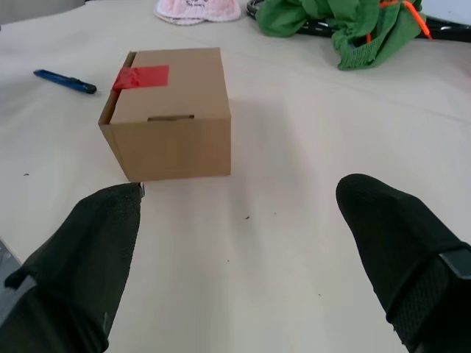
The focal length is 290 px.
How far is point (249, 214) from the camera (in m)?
0.234
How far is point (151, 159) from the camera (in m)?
0.237
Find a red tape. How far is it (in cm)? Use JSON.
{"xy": [149, 76], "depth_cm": 26.0}
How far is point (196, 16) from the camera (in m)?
0.595
